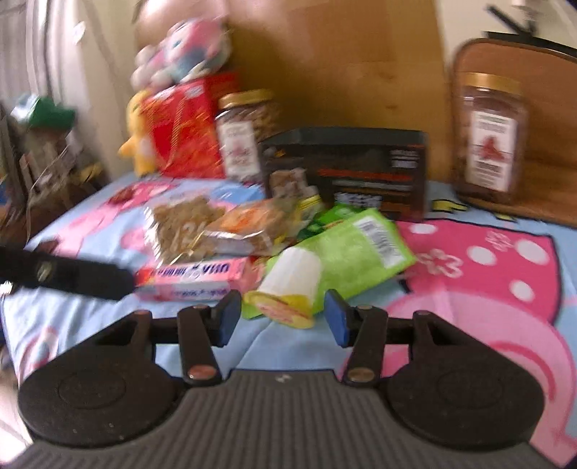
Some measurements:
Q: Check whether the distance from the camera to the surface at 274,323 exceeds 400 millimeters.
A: Nope
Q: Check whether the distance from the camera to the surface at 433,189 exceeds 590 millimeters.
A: Nope
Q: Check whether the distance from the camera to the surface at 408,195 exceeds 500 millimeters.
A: Nope
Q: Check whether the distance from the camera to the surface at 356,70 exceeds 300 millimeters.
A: Yep
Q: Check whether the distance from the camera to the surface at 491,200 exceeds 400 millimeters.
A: Nope
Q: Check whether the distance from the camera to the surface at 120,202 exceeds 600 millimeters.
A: Nope
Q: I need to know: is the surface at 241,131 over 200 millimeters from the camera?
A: Yep
